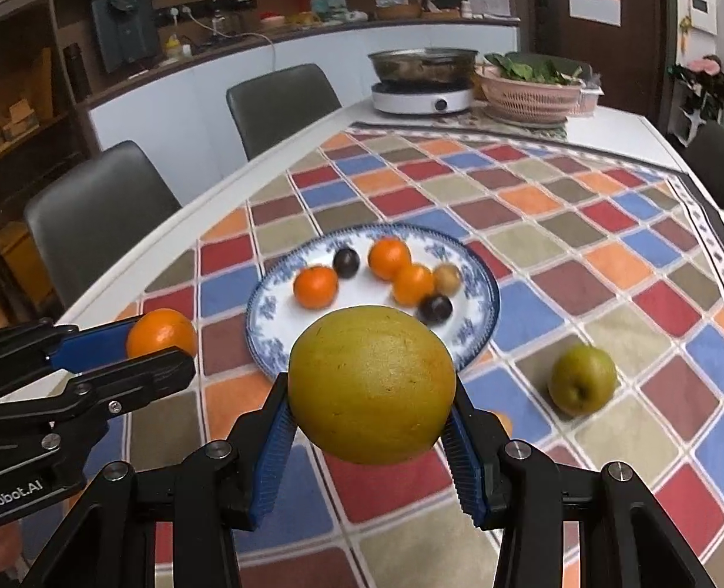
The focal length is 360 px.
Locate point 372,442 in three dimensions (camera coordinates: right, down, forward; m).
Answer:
(0.003, 0.038, 0.088)

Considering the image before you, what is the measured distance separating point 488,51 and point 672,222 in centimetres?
160.0

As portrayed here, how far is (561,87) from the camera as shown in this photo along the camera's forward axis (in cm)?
53.4

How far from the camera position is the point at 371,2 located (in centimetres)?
170.5

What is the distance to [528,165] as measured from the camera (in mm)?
505

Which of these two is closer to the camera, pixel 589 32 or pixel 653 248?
pixel 653 248

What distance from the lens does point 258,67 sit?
3.819 ft

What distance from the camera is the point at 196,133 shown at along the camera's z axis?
102.7cm

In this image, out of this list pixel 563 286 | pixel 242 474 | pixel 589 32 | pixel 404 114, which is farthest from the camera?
pixel 589 32

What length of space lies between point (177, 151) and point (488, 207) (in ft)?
3.266

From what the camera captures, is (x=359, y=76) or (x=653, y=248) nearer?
(x=653, y=248)

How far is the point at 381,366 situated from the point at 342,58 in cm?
196.0

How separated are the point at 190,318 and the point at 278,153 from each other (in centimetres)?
44.9

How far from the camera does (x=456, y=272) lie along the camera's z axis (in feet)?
0.995

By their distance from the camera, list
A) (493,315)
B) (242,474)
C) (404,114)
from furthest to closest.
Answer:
(404,114), (493,315), (242,474)

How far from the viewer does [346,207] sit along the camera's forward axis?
0.462 meters

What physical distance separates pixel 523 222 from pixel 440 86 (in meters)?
0.480

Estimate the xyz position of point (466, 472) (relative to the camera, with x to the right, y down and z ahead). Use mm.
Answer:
(24, 42, 75)

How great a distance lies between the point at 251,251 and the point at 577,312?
0.354 metres

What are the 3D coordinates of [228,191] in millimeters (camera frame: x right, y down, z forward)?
(-225, -171, 563)

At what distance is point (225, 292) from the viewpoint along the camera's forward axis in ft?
1.191

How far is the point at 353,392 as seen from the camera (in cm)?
8.7

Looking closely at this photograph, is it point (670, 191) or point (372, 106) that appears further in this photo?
point (372, 106)
